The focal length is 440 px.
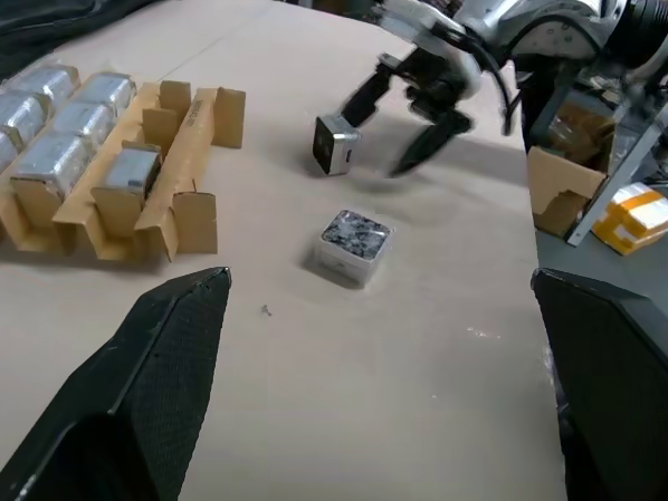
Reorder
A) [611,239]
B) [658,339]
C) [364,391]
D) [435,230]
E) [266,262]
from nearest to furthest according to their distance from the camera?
1. [658,339]
2. [364,391]
3. [266,262]
4. [435,230]
5. [611,239]

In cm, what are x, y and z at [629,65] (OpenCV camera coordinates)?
(23.9, -15.0, 34.9)

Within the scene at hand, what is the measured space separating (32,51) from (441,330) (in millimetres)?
457

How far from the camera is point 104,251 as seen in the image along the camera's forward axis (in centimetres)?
26.6

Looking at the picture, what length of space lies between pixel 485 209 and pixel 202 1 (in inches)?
21.17

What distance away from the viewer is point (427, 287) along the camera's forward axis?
11.60 inches

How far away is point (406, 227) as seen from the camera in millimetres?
337

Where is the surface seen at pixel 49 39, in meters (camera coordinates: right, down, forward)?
(-0.286, -0.213, 0.441)

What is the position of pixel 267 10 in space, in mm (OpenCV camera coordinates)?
(-100, -364, 663)

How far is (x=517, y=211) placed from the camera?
37.7 cm

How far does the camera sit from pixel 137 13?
0.571m

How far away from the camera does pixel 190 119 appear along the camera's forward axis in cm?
33.2

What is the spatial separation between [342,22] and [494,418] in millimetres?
628

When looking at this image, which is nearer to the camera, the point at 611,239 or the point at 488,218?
the point at 488,218

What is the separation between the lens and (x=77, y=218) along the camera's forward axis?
0.811ft

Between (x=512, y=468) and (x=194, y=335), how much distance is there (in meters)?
0.198

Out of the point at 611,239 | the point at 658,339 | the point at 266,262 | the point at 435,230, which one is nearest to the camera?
the point at 658,339

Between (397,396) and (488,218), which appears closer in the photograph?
(397,396)

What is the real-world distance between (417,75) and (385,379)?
0.822ft

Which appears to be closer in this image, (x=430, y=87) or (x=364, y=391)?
(x=364, y=391)

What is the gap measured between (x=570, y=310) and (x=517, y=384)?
18.5cm

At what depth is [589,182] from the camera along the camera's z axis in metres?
1.303

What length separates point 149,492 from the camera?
0.207 feet
